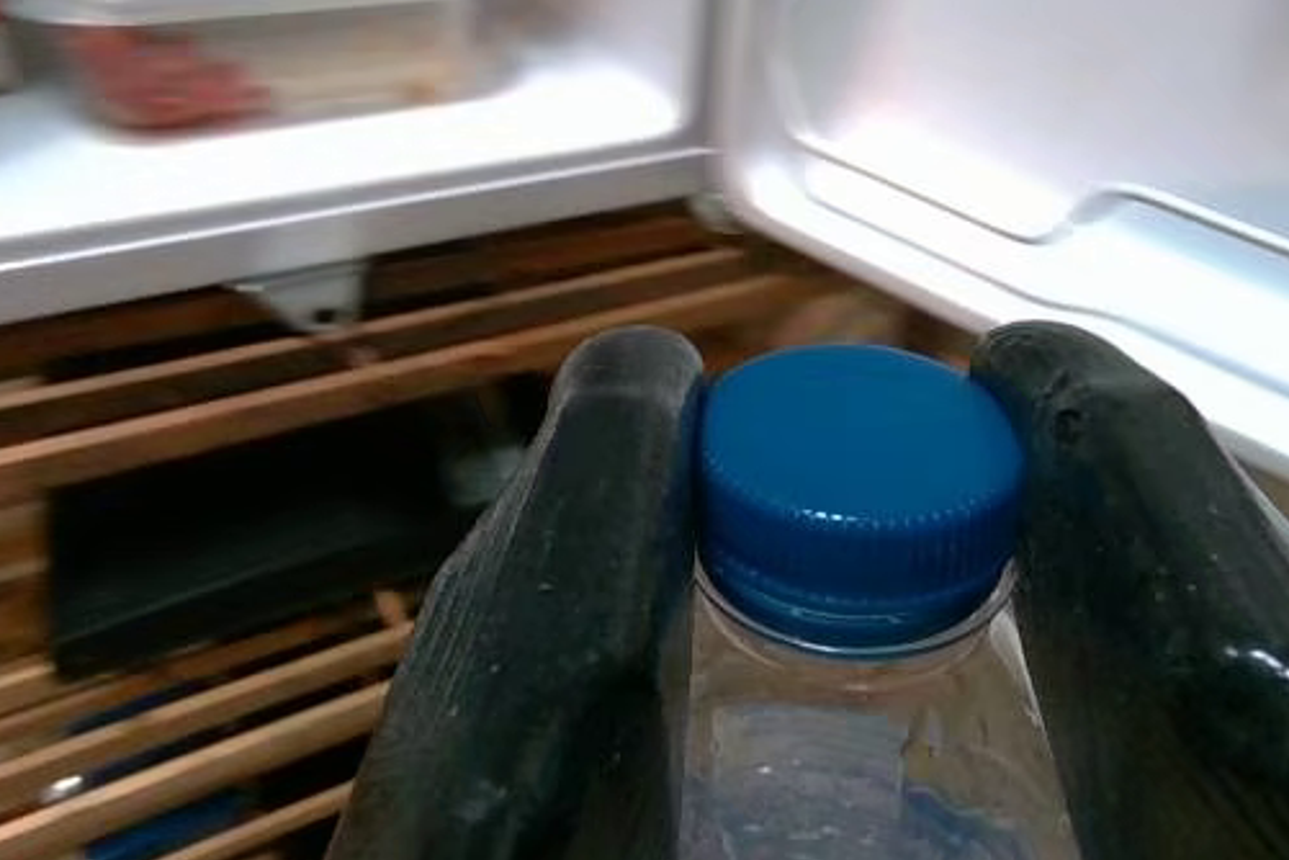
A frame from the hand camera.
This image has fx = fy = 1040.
The real-world width of the blue cap is close to 1.0 inches.
The distance between the lens and the blue cap is 3.1 inches.
